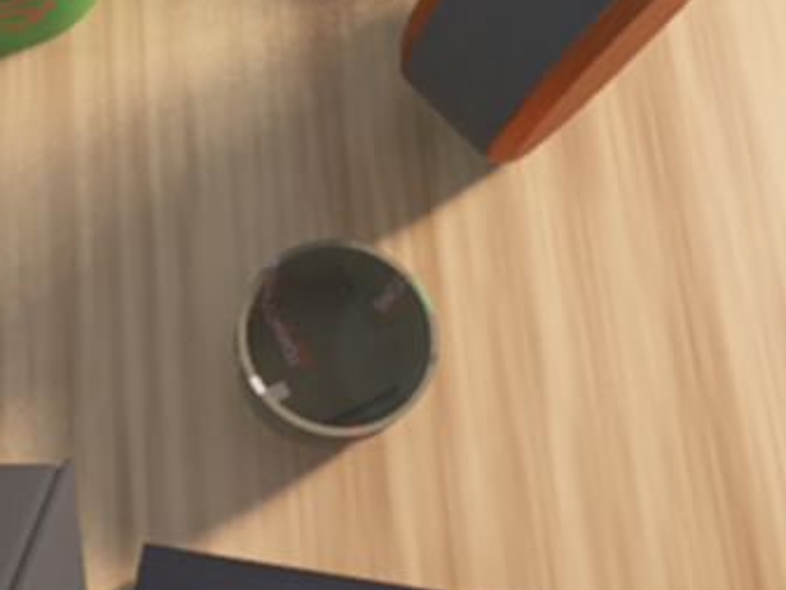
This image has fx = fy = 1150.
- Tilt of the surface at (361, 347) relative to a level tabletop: 0°
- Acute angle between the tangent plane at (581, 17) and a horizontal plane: 47°
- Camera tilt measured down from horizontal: 67°
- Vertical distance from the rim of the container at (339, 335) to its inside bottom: 2.1 cm
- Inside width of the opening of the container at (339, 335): 3.9 cm
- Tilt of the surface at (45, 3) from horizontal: 86°
